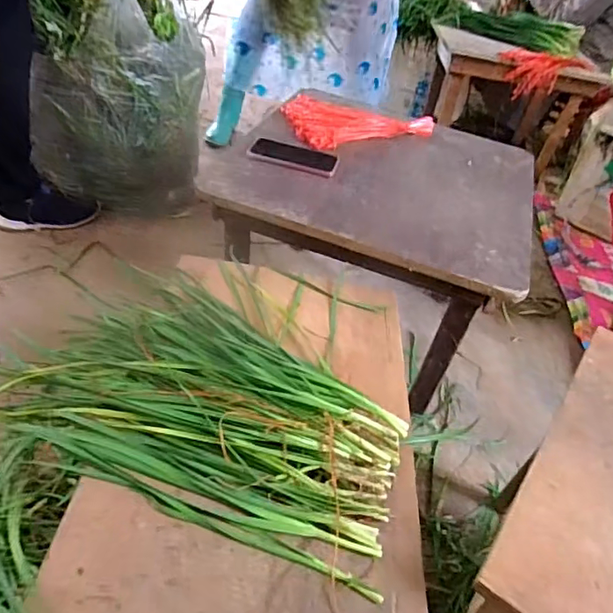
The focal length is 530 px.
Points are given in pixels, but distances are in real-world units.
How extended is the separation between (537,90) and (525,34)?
0.26 metres

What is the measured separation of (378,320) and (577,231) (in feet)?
4.31

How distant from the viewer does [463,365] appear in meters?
1.25

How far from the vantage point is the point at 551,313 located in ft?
4.70

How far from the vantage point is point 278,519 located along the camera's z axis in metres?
0.51

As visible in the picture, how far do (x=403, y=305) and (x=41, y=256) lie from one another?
0.93 m

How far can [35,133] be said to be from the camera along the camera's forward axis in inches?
55.78

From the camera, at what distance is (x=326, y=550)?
498mm

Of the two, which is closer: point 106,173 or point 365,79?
point 106,173

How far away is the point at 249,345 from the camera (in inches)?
26.11

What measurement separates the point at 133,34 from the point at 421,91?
1.50 m

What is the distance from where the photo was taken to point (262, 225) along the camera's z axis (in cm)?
91.6

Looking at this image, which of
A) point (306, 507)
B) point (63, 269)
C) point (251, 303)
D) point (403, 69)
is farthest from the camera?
point (403, 69)

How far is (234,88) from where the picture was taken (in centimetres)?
192.0

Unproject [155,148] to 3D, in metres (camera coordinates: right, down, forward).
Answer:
(-0.412, -0.428, 1.430)

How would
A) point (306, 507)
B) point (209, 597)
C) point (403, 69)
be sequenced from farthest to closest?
1. point (403, 69)
2. point (306, 507)
3. point (209, 597)

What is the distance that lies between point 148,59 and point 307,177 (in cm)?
62.5

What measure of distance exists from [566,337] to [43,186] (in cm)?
140.8

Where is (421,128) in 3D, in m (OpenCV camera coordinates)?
(0.262, -0.406, 1.203)

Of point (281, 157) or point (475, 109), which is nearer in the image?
point (281, 157)

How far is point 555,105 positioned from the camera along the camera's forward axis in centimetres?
233.1

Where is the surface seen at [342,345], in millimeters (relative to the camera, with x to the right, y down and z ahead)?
(51, 54, 731)

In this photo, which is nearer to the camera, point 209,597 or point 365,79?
point 209,597
